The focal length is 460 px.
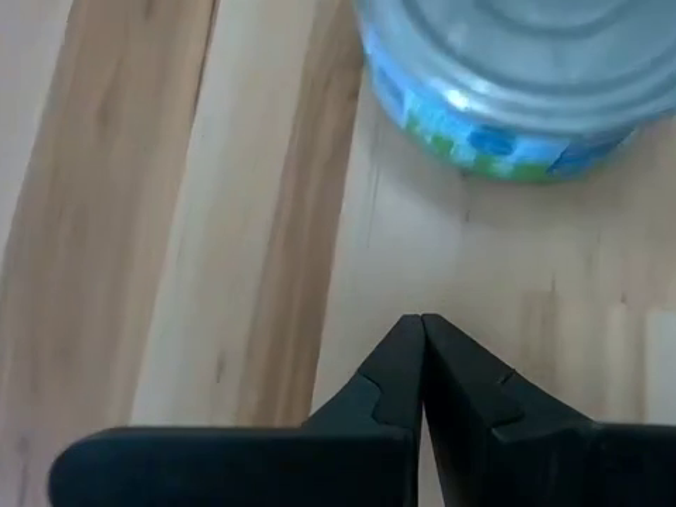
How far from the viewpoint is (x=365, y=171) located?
11.9cm

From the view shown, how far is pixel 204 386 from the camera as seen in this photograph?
11.5cm

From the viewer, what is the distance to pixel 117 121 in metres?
0.131

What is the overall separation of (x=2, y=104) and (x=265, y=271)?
0.090m

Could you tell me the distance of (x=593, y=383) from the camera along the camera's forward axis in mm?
102

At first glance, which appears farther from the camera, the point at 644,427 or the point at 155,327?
the point at 155,327

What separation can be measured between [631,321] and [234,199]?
104 mm

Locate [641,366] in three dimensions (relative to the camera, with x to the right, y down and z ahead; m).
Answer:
(0.072, 0.027, 0.101)

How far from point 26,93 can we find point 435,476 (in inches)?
5.91

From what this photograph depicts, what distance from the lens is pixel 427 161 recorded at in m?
0.117

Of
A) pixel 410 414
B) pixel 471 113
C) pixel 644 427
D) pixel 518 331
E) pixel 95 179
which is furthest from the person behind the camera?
pixel 95 179

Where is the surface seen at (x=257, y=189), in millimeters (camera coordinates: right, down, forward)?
(-21, -17, 122)

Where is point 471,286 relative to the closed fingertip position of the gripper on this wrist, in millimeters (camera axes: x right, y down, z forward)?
(12, -12, 2)

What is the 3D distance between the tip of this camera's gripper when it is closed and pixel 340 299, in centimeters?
2.3

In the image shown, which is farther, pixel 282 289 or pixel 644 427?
pixel 282 289

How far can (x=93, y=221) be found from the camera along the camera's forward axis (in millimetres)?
127

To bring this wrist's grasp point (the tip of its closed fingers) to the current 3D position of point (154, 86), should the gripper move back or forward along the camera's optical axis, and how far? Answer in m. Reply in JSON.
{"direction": "forward", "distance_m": 0.024}

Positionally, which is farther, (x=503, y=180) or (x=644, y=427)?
(x=503, y=180)

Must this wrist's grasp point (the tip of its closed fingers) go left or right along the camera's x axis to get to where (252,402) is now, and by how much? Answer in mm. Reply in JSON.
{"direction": "left", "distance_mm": 41}

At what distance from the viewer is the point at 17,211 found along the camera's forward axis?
130 millimetres

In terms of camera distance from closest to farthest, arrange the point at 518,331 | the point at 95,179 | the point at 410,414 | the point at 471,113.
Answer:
1. the point at 410,414
2. the point at 471,113
3. the point at 518,331
4. the point at 95,179

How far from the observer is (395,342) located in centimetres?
8.6

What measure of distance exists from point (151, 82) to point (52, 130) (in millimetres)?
30

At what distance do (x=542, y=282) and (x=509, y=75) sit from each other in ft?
0.168

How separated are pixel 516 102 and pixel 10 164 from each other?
0.434ft

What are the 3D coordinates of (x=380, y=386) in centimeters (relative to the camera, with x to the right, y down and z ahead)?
(0.7, 2.0, 6.9)

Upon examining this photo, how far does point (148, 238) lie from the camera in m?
0.124
